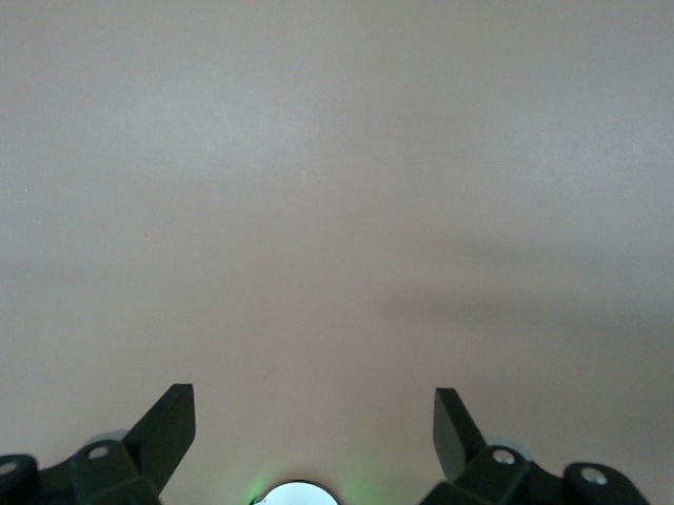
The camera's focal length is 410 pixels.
The picture puts the spot at column 86, row 52 at a depth of 58.8 centimeters.
The camera is separated from the spot at column 571, row 262 by 61.5 centimeters.
The range from the camera to the spot at column 546, row 211 is 60.2 centimeters.
A straight line from the spot at column 298, row 267 to the spot at column 86, row 52 would be 44.0 centimeters long.
The spot at column 16, row 304 and the spot at column 571, row 262 sit about 88.7 centimeters from each other.
